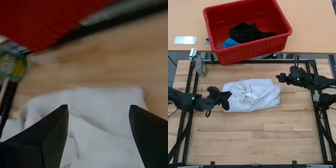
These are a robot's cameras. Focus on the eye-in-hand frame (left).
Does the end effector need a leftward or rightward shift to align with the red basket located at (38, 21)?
Left

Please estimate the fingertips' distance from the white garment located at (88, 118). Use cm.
20.2 cm

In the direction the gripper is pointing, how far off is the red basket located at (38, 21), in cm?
32.4 cm

